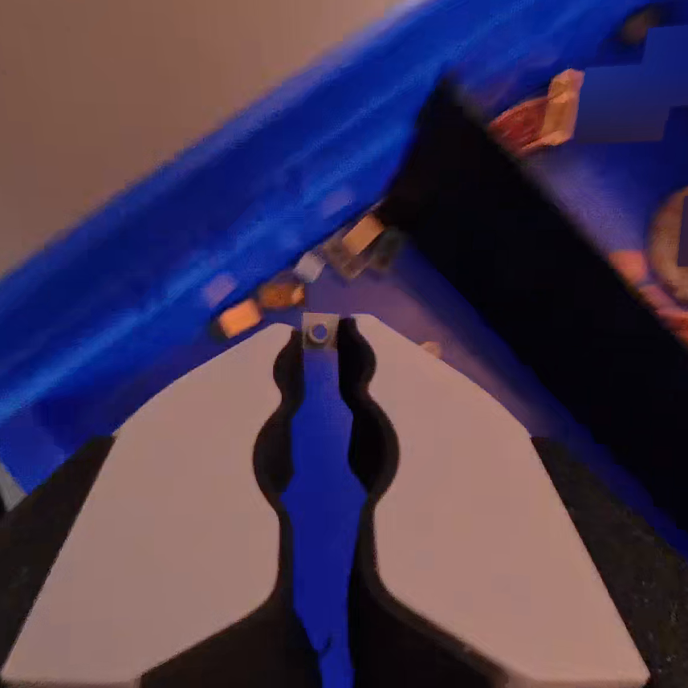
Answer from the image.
[request] Estimate how far the surface at (270, 54) lies from the surface at (450, 340) in the physical scene. Use a full sentence.
[reply] In the real scene, the surface at (450, 340) and the surface at (270, 54) are separated by 5.1 inches, point to point.
[request] What's the 3D distance the surface at (362, 409) to the surface at (177, 204)? Use a full sentence.
[reply] Between the surface at (362, 409) and the surface at (177, 204), the distance is 2.6 inches.
[request] How far away does the surface at (270, 54) sit from the point where this was shot? Use a full sentence.
[reply] In this image, the depth of the surface at (270, 54) is roughly 10.0 inches.
[request] Guess how far the surface at (144, 125) is from the lens. Tell me briefly.
[reply] The depth of the surface at (144, 125) is 9.6 inches.
[request] Distance from the surface at (144, 125) to the surface at (606, 353)? Use a full sentence.
[reply] Between the surface at (606, 353) and the surface at (144, 125), the distance is 7.2 inches.
[request] How far off is the surface at (606, 353) from whoever took this picture? Use a full sentence.
[reply] The distance from the camera to the surface at (606, 353) is 7.8 inches.
[request] Guess how far the surface at (450, 340) is from the lens. Use a full sentence.
[reply] From the lens, the surface at (450, 340) is about 9.4 inches away.
[request] Is it the surface at (432, 221) or the surface at (362, 409) that's farther from the camera? Use a full sentence.
[reply] Between the surface at (432, 221) and the surface at (362, 409), the object deeper in the scene is the surface at (432, 221).
